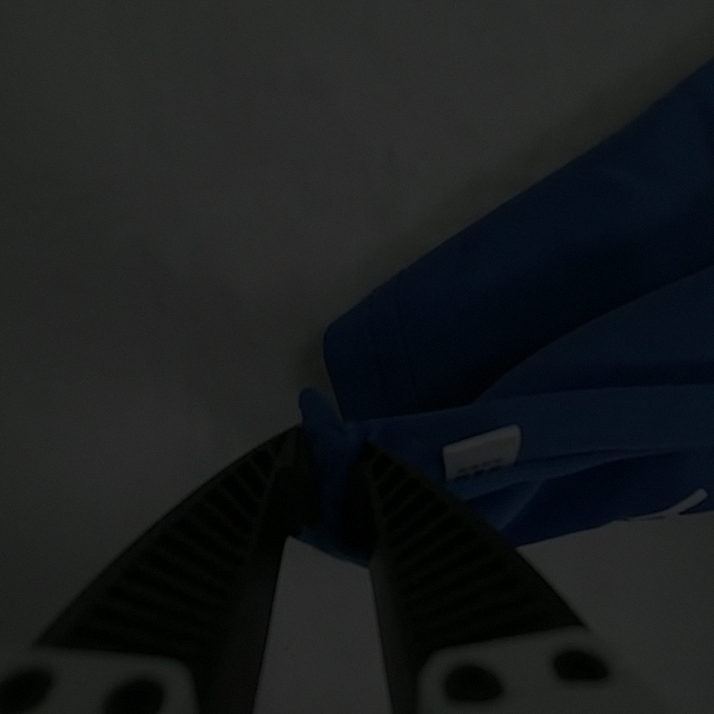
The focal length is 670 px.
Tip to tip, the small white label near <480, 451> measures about 17 millimetres.
